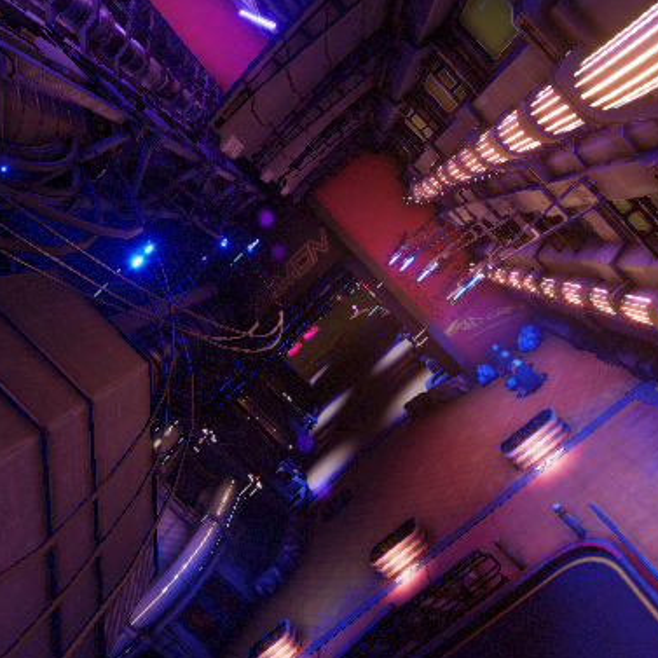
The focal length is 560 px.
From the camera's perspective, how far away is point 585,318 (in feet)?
59.9

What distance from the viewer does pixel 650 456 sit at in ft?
51.2

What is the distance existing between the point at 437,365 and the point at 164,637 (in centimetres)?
2023

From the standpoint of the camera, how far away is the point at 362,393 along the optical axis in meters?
44.4

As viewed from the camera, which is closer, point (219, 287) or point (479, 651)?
point (479, 651)

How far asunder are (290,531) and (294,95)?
76.8 ft

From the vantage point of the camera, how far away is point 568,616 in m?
13.6

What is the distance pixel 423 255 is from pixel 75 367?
20955 mm

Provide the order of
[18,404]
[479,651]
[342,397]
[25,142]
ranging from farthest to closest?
1. [342,397]
2. [479,651]
3. [25,142]
4. [18,404]

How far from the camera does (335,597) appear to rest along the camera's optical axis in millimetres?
21783

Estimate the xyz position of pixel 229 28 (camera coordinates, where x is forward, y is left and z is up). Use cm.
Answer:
(2618, 477, 1415)

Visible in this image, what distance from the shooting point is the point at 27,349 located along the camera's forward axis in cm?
840

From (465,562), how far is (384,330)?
43.1m

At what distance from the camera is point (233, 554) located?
27576mm

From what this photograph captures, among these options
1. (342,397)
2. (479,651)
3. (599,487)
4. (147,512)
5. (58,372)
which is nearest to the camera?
(58,372)

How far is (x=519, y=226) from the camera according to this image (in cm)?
1974

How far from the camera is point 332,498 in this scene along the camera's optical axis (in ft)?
101

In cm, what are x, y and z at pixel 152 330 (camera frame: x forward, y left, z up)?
(2073, 673, -8)

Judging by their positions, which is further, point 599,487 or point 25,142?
point 599,487

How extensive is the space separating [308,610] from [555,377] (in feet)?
45.0

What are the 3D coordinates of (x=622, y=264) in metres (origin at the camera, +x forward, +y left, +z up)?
(12.48, -6.23, 1.38)

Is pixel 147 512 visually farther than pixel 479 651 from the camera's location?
No

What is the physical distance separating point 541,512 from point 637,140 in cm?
1173
